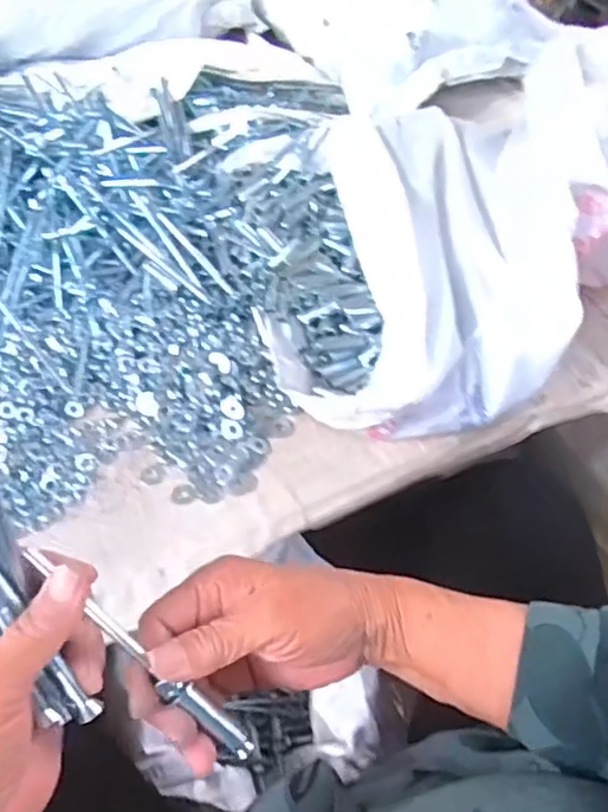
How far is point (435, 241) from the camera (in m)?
0.584
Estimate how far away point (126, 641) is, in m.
0.306
